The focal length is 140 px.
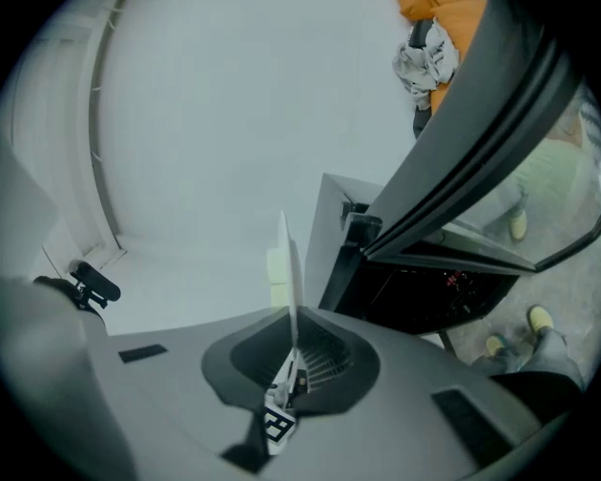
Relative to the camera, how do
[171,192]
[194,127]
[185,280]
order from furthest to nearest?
[185,280]
[171,192]
[194,127]

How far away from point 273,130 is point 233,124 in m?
0.17

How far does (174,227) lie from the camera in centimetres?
72.2

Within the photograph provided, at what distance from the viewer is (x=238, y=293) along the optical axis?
78.3 centimetres

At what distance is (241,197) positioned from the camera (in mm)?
619

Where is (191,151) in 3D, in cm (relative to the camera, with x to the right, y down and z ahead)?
(-50.3, -40.9, 50.4)

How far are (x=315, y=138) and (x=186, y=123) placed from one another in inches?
23.11

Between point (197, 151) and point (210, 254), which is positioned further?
point (210, 254)

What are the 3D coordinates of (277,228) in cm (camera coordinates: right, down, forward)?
(-11.4, -5.8, 69.5)

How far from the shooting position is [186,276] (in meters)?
0.80

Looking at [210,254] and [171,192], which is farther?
[210,254]

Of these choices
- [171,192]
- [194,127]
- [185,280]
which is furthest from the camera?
[185,280]

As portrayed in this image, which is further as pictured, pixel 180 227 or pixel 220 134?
pixel 180 227

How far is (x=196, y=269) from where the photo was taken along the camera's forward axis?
87.1 cm

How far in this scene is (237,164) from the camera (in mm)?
543

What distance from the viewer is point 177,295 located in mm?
698

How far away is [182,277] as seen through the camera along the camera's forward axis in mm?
789

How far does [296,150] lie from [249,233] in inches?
17.79

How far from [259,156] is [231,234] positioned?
0.42 m

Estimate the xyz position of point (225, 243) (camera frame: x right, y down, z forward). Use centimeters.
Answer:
(-42.2, 2.0, 76.0)

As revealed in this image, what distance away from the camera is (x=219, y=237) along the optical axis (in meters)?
0.74

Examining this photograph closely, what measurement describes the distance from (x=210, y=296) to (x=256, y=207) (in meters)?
0.59
